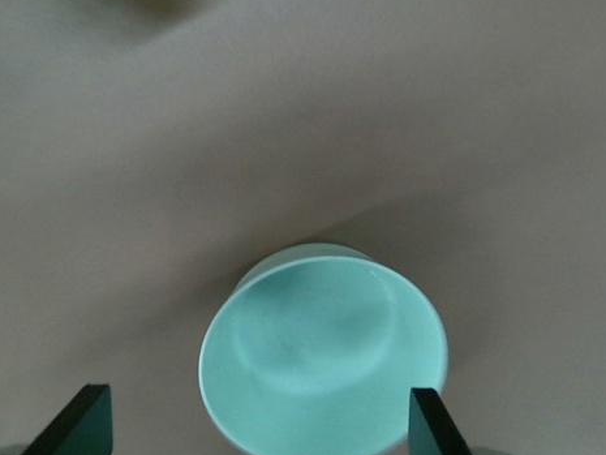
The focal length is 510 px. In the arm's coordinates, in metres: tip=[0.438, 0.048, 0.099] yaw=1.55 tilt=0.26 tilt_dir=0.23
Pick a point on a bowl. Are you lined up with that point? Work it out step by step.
Bowl: at (321, 372)
Going straight down, the gripper lands at: (260, 263)
Offset right in the image: about 0.031 m
Offset up in the image: about -0.073 m
Image right, in the arm's axes = (cos(yaw), sin(yaw)) = (cos(1.55), sin(1.55)) = (0.021, 1.000)
Image up, in the arm's axes = (-sin(yaw), cos(yaw)) = (-1.000, 0.021)
Move = offset right * image right + offset up * image up = 0.031 * (0.021, 1.000) + (-0.073) * (-1.000, 0.021) = (0.074, 0.029) m
New position = tip + move = (0.438, 0.048) + (0.074, 0.029) = (0.512, 0.077) m
Length of the move = sqrt(0.074^2 + 0.029^2) = 0.079 m
Lined up (within 0.02 m)? 0.079 >= 0.02, so no
